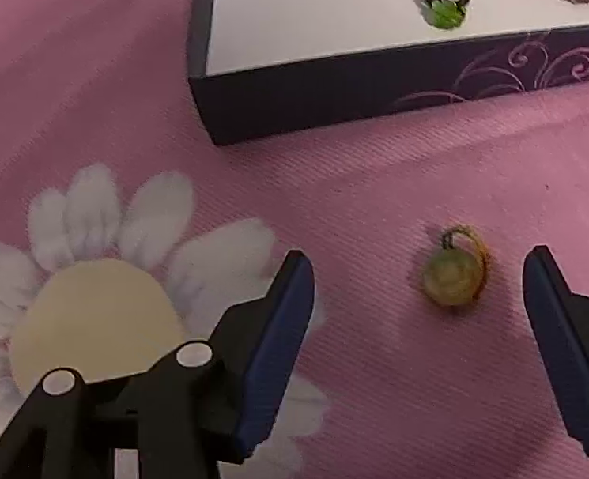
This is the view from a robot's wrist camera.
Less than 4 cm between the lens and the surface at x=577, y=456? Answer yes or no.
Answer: no
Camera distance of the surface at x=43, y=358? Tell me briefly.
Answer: 14.0 cm or so.
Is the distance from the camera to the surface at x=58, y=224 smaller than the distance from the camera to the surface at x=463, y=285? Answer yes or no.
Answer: no
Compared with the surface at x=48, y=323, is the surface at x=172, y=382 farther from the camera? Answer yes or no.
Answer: no
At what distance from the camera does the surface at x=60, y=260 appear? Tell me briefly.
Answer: Its depth is about 15.8 cm.
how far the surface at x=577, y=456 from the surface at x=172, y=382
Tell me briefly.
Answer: Close to 9.7 cm.
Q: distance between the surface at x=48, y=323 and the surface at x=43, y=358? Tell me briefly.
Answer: It comes to 1.2 cm.
